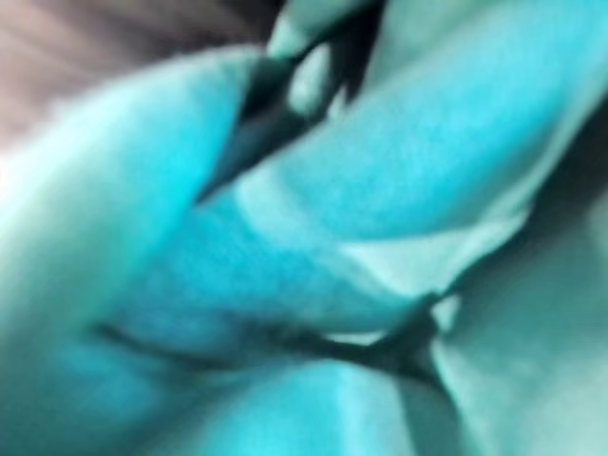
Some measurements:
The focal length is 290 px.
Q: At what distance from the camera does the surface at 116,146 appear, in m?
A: I'd say 0.088 m.
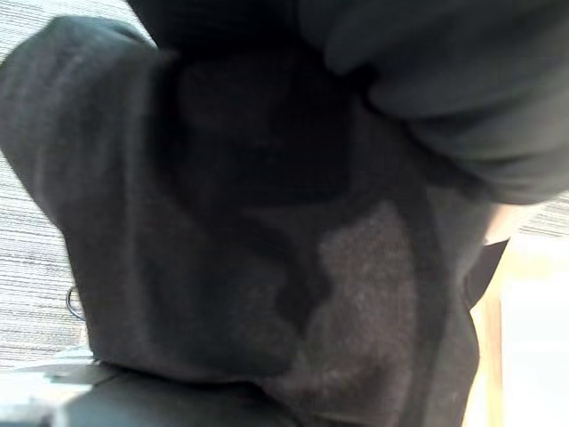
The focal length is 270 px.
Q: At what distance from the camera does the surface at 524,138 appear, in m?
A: I'd say 0.051 m.
